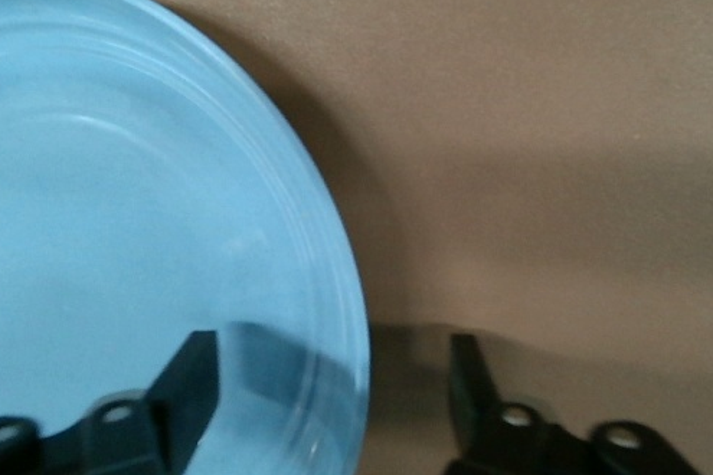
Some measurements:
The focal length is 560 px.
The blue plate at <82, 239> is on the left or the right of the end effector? left
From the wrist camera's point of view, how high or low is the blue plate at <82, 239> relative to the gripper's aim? 0.035 meters up
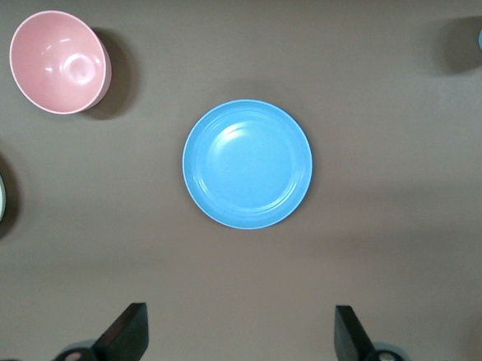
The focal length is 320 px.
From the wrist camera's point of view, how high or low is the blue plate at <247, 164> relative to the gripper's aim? 0.070 meters up
